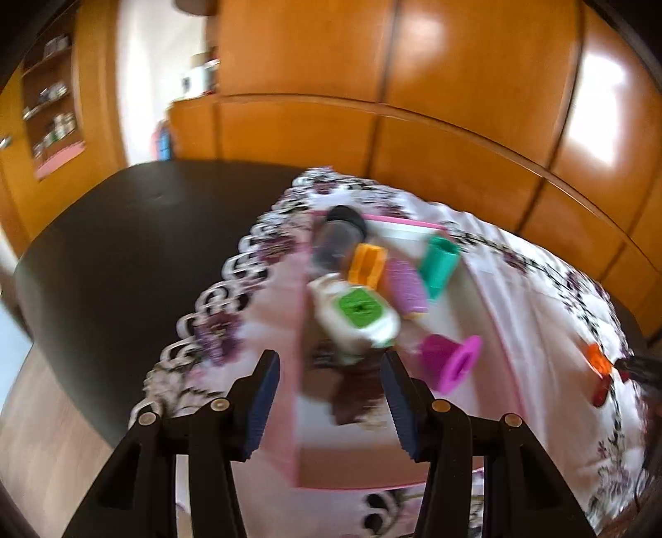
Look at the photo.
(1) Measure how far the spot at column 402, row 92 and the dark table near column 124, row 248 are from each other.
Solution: 55.0cm.
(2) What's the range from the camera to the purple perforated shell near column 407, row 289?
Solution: 23.7cm.
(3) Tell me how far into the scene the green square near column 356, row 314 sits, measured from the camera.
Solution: 19.1cm.
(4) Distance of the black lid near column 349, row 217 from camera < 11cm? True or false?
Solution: False.
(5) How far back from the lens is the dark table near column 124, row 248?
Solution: 29.2cm.
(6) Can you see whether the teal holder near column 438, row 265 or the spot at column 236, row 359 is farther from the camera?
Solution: The teal holder near column 438, row 265.
